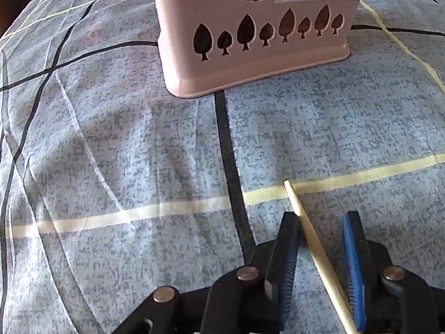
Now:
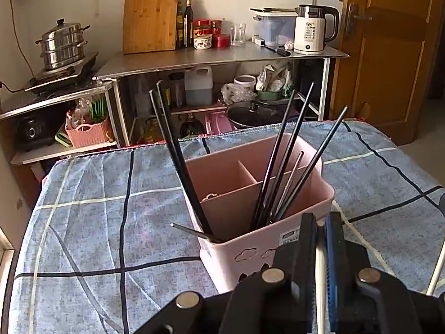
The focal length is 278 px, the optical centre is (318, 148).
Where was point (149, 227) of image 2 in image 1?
[104, 17]
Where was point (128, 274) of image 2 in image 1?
[55, 72]
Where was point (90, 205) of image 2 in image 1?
[52, 18]
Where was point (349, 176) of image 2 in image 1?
out of view
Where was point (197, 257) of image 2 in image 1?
[153, 42]
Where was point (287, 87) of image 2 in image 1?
out of view
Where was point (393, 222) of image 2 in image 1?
out of view
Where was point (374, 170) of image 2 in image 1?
out of view
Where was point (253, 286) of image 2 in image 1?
on the gripper
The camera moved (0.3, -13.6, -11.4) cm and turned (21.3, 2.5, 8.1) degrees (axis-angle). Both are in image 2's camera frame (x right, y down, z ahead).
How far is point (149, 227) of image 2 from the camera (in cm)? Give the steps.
In image 1: (104, 17)
Lens distortion: too large to triangulate
Depth by eye ≈ 33.1 cm
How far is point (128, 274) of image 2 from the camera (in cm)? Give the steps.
In image 1: (55, 72)
Lens distortion: too large to triangulate
Depth by eye ≈ 26.3 cm
